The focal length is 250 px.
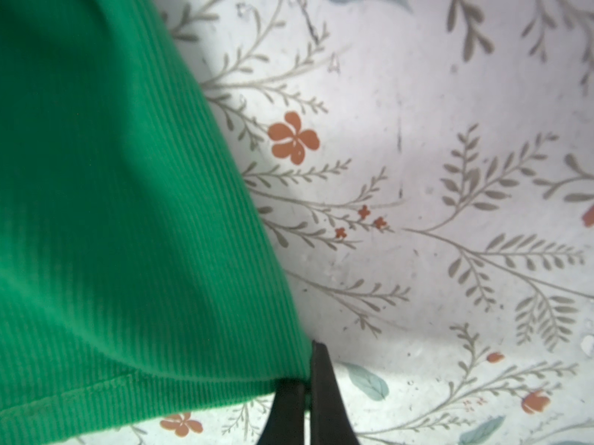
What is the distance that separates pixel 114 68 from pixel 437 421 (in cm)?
17.0

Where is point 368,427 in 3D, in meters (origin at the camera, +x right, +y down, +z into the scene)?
(0.032, 0.086, 0.112)

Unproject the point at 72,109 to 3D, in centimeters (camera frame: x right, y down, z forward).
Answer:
(-6.1, -2.9, 7.0)

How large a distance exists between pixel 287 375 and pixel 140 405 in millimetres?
71

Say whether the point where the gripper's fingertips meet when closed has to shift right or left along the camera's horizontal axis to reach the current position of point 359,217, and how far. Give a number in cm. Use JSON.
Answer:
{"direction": "right", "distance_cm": 1.7}

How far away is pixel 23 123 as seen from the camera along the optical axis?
6.8 cm

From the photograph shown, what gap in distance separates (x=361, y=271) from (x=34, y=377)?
0.12m

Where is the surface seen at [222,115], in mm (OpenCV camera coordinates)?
(-22, -29, 73)

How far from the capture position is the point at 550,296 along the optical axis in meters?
0.09

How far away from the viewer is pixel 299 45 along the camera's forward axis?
66 mm

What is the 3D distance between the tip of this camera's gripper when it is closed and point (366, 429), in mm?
50

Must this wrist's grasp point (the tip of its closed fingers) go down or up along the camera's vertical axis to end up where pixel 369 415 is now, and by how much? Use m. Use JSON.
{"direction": "down", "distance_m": 0.031}

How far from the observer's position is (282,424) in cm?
6.1

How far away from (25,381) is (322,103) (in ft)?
0.45

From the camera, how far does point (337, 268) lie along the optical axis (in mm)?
87

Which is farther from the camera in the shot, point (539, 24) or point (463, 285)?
point (463, 285)

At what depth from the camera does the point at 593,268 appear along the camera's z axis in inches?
3.26

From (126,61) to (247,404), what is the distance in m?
0.12

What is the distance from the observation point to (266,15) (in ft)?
0.21

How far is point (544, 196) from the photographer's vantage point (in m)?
0.08

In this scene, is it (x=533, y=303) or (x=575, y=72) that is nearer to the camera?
(x=575, y=72)

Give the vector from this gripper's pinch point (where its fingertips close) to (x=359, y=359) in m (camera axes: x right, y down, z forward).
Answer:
(0.022, 0.003, 0.004)

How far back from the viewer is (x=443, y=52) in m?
0.07
